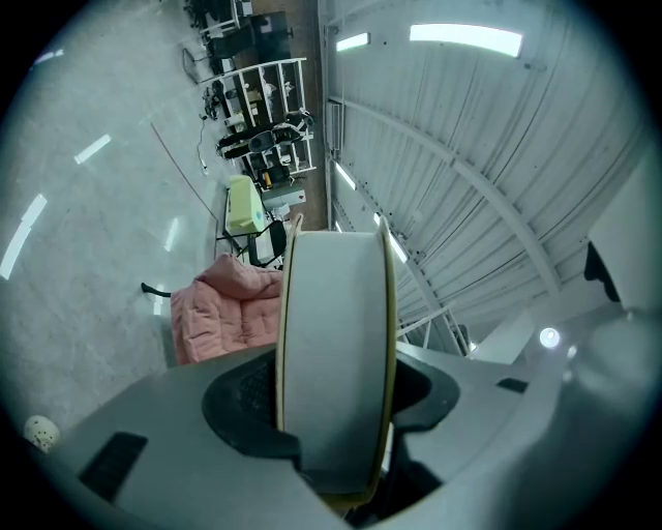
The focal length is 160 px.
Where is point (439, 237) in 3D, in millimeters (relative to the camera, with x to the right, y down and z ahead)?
(1726, -431, 2200)

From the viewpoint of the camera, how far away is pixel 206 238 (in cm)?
135.6

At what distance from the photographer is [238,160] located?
123.34 inches

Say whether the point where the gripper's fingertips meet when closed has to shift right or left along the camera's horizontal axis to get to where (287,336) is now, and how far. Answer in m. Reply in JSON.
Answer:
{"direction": "left", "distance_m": 0.031}

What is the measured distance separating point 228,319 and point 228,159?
10.164 feet

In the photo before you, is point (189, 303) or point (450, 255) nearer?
point (189, 303)

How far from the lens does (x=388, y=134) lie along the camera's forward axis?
2.335 metres

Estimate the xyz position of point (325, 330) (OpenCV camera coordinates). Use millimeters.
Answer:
(-3, 34, 77)

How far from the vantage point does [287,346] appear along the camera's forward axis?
0.244ft

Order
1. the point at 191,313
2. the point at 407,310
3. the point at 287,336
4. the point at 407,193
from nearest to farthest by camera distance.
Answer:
the point at 287,336 < the point at 191,313 < the point at 407,193 < the point at 407,310

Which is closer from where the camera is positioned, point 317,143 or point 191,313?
point 191,313

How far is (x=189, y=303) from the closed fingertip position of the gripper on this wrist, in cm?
69.9

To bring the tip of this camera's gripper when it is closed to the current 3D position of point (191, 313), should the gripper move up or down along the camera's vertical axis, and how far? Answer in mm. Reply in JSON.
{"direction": "down", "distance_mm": 140}

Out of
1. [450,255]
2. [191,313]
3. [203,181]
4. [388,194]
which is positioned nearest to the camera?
[191,313]

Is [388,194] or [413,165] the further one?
[388,194]

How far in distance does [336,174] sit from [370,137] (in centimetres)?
222.7

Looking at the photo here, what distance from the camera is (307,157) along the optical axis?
4.283 meters

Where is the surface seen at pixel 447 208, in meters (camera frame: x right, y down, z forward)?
(1.661, -0.800, 1.870)

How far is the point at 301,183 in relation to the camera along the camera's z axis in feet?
16.174

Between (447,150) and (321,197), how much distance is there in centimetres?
452.6

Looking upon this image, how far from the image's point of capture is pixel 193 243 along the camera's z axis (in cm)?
114.1

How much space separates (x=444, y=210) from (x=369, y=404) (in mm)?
2632

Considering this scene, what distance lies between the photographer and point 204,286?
56.1 cm

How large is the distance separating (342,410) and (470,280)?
8.701ft

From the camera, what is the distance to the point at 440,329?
49.65 inches

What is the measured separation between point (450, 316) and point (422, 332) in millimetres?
482

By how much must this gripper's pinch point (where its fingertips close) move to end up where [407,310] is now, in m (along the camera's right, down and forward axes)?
(2.003, 1.155, 3.717)
